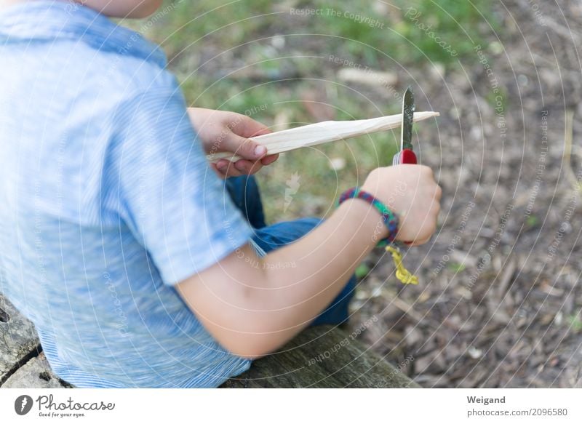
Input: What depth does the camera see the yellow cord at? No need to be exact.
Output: 99 centimetres.
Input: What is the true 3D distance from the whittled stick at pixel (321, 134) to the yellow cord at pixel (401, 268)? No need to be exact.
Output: 17 centimetres.
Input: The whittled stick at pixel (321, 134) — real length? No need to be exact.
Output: 23 centimetres.
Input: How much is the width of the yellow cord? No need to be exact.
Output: 1 centimetre.
